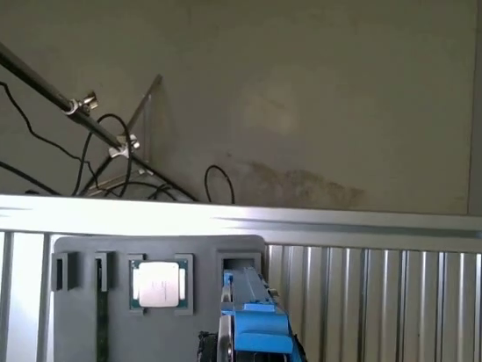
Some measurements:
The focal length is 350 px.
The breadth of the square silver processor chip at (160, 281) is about 0.050m.
